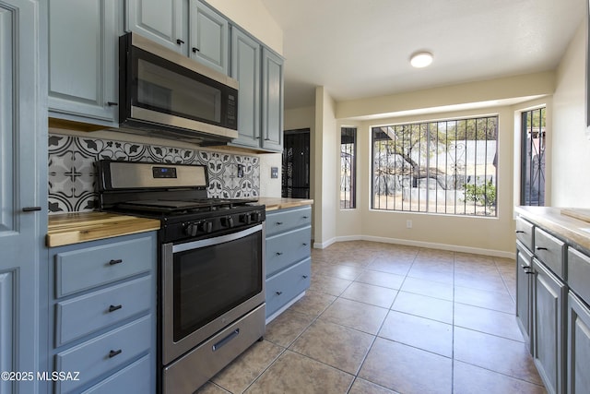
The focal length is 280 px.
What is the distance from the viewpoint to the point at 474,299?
2596mm

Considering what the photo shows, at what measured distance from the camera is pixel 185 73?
5.39 ft

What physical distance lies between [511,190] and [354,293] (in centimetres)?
296

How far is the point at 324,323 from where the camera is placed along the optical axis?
214 centimetres

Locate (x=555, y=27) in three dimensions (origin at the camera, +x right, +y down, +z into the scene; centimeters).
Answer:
(250, -163, 264)

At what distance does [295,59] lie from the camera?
3.55m

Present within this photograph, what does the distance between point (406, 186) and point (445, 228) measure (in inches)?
37.1

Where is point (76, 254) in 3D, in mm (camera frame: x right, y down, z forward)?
(-772, 202, 970)

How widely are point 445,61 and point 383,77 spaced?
0.79 metres

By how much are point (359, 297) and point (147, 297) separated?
1.98 metres

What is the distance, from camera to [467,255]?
13.6ft

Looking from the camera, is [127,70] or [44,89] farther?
[127,70]

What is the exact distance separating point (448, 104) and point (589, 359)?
3798 millimetres

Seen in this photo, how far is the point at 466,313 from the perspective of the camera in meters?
2.32

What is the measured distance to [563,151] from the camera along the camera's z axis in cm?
297

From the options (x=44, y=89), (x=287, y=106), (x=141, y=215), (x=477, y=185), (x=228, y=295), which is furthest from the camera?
(x=287, y=106)

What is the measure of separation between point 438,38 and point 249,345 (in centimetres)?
342

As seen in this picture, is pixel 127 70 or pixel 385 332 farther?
pixel 385 332

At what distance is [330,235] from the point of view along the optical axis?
4781mm

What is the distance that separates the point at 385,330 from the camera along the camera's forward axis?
204 cm

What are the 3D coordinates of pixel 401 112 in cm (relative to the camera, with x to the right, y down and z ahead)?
(168, -134, 435)

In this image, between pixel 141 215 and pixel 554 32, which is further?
pixel 554 32

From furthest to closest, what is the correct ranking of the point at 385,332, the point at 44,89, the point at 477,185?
the point at 477,185 → the point at 385,332 → the point at 44,89
